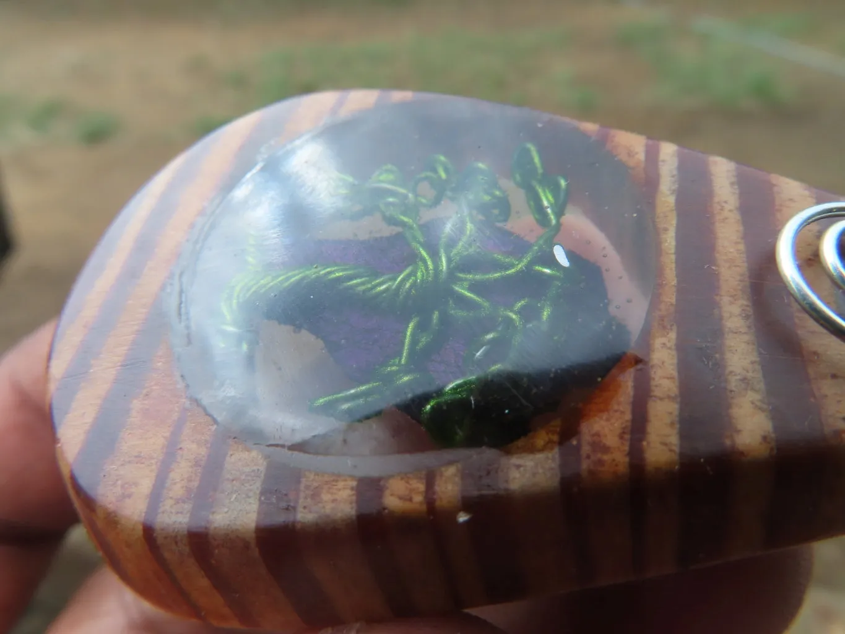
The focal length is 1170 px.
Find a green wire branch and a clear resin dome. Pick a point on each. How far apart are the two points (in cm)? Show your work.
Green wire branch: at (424, 283), depth ~ 6.8 cm
Clear resin dome: at (411, 284), depth ~ 6.8 cm
Difference across the image ~ 0.1 cm
Depth difference = 6.8 - 6.8 = 0.0 cm
Distance = sqrt(difference across the image**2 + depth difference**2) = sqrt(0.1**2 + 0.0**2) = 0.1 cm
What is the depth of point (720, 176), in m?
0.073
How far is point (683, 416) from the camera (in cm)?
6.2
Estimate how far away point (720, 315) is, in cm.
6.5
